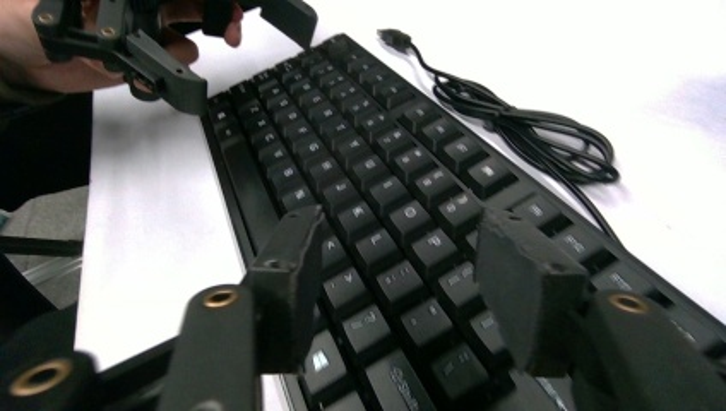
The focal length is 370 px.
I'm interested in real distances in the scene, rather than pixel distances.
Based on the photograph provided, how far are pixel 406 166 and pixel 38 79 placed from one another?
26.8 centimetres

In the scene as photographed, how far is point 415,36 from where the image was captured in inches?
11.93

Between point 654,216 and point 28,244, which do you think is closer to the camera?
point 654,216

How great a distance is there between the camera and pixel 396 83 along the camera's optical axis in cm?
22.7

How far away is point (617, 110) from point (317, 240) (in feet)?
0.644

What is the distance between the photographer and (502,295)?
0.084 meters

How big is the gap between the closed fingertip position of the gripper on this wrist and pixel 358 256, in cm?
4.7

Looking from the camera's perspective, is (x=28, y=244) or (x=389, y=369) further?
(x=28, y=244)

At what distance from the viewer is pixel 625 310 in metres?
0.062

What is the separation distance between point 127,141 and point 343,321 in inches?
10.07

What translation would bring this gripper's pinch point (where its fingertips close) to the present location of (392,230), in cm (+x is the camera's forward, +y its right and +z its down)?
(4.8, 0.4, 0.4)

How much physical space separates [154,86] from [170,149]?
10.6 cm

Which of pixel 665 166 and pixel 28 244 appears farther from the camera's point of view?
pixel 28 244

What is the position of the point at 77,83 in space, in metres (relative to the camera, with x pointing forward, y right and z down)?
(0.260, -0.200, -0.086)

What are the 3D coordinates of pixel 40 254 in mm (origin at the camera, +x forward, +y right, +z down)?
(1118, -975, 148)

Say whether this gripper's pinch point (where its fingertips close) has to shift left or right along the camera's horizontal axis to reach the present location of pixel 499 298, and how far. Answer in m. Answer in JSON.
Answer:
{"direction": "right", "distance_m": 0.023}

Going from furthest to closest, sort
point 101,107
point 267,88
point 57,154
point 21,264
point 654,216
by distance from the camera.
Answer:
point 21,264, point 57,154, point 101,107, point 267,88, point 654,216

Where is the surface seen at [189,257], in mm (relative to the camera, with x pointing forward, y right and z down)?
(199, -93, 28)

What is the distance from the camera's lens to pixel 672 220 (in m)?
0.153

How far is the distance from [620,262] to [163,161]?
0.893ft

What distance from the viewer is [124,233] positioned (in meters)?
0.224

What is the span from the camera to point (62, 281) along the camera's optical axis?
115.2cm

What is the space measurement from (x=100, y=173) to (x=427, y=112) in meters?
0.241

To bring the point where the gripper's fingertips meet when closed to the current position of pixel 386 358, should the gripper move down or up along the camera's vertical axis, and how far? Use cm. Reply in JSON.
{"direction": "down", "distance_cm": 4.5}

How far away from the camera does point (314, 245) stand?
0.283ft

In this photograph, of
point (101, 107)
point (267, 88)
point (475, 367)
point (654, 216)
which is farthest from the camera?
point (101, 107)

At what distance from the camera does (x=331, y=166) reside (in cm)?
19.2
